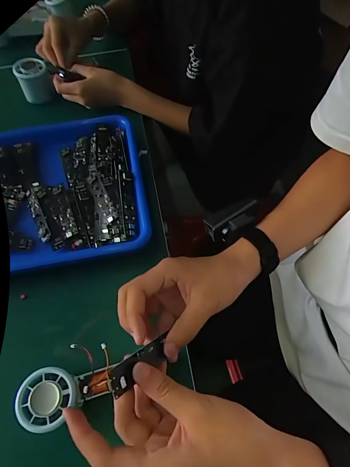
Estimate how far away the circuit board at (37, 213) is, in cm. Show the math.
Edges: (31, 187), (46, 242)
Real size ≈ 8.3 cm
Size in pixels = √((46 − 31)² + (242 − 187)²) = 57 px
Focal length ≈ 300 px
Depth = focal length × real size ÷ size in pixels = 300 × 8.3 ÷ 57 = 43.7 cm
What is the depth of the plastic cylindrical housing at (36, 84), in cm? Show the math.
Edges: (24, 58), (46, 103)
Real size ≈ 9.2 cm
Size in pixels = √((46 − 24)² + (103 − 58)²) = 50 px
Depth = focal length × real size ÷ size in pixels = 300 × 9.2 ÷ 50 = 55.2 cm
